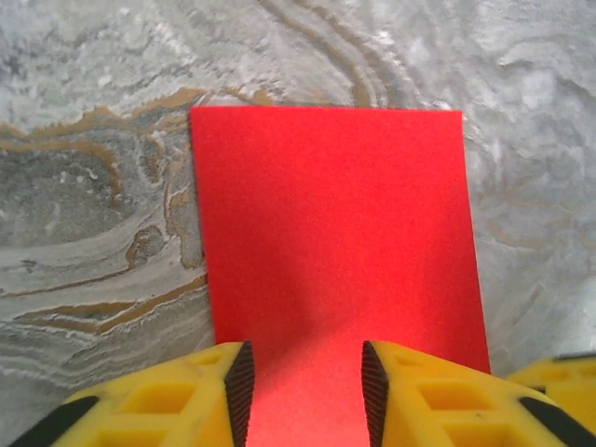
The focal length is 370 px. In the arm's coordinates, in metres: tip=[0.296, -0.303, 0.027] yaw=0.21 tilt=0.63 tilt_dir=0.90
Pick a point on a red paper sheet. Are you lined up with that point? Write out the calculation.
Red paper sheet: at (336, 209)
Spot straight below the gripper: (287, 346)
Gap right in the picture: about 0.015 m
Gap up in the picture: about 0.039 m
Picture right, in the arm's axes = (cos(yaw), sin(yaw)) = (cos(0.21), sin(0.21)) = (0.978, 0.208)
Picture up, in the arm's axes = (-sin(yaw), cos(yaw)) = (-0.208, 0.978)
Move = gap right * picture right + gap up * picture up = 0.015 * (0.978, 0.208) + 0.039 * (-0.208, 0.978) = (0.007, 0.041) m
Goal = tip + move = (0.296, -0.303) + (0.007, 0.041) = (0.303, -0.262) m
Distance to move = sqrt(0.007^2 + 0.041^2) = 0.042 m
Lined up (within 0.02 m)? 0.042 >= 0.02, so no
